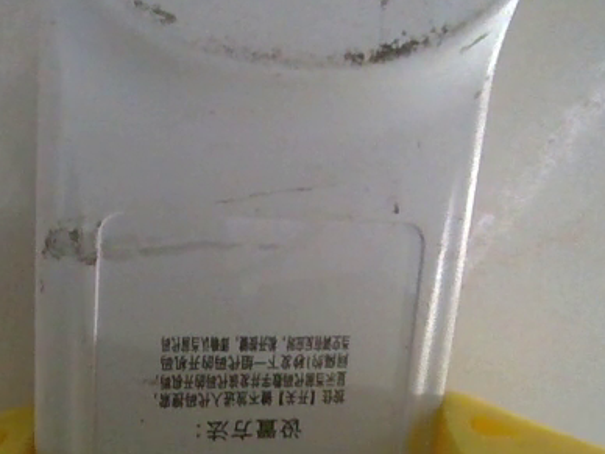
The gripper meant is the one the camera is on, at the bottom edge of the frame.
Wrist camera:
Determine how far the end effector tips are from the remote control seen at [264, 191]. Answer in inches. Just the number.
1.7
